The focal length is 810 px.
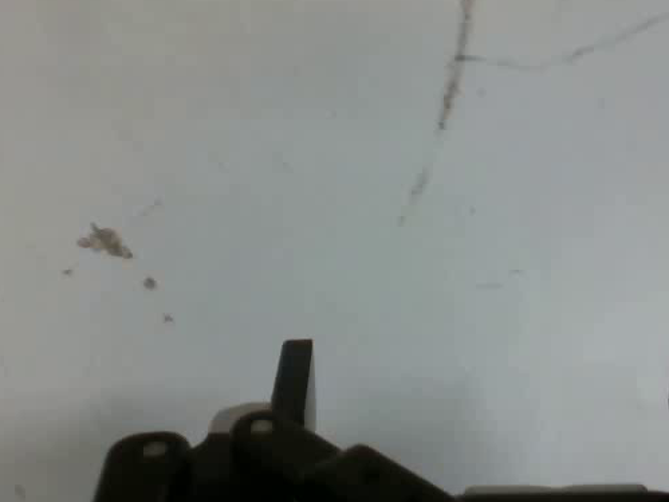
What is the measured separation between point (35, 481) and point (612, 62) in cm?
28.0

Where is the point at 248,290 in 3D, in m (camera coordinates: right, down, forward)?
(-0.033, 0.015, 0.316)

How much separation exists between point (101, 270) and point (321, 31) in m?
0.130

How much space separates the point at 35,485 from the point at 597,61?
0.906ft

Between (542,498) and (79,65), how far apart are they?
277 millimetres

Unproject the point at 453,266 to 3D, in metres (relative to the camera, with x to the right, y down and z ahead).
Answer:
(0.047, 0.006, 0.321)

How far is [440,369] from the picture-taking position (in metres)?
0.314

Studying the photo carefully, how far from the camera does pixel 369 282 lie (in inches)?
12.52

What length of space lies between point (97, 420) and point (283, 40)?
0.166 m

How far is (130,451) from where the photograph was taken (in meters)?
0.130

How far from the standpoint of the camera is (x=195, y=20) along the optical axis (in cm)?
33.6

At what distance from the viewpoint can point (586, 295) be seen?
1.054ft

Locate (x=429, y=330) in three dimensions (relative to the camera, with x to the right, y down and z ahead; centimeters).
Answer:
(3.7, 3.1, 31.6)

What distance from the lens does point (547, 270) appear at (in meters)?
0.323

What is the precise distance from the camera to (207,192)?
0.323 metres

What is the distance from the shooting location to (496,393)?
1.025ft

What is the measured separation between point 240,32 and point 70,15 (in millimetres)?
69

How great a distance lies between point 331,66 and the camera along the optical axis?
33.3 cm
